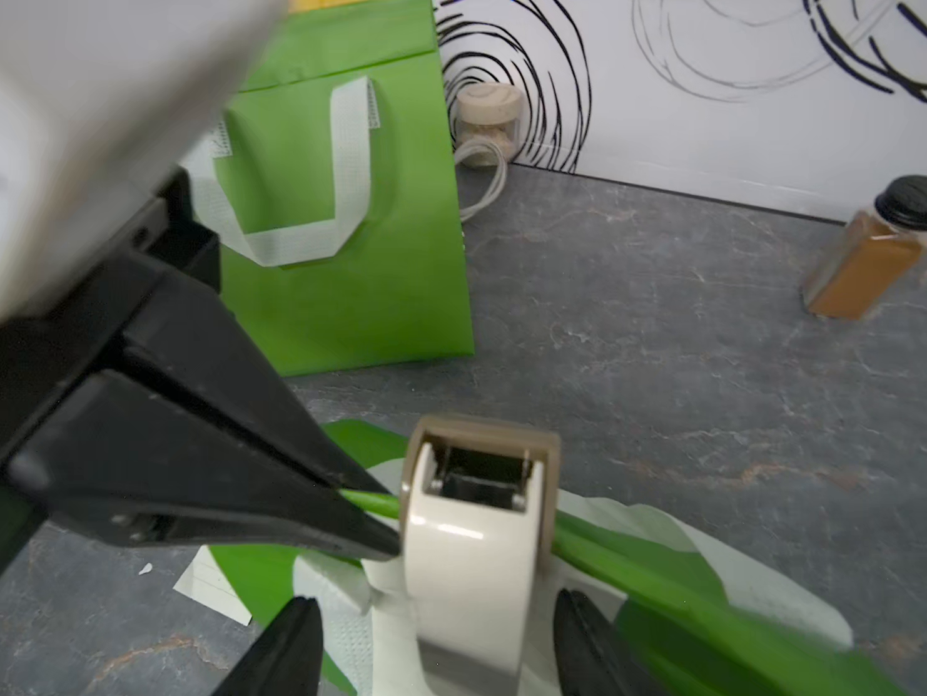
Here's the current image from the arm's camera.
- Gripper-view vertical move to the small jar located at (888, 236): Up.
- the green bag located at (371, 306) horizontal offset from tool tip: 0.06 meters left.
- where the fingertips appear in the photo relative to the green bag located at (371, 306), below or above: Below.
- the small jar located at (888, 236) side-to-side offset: 0.33 meters right.
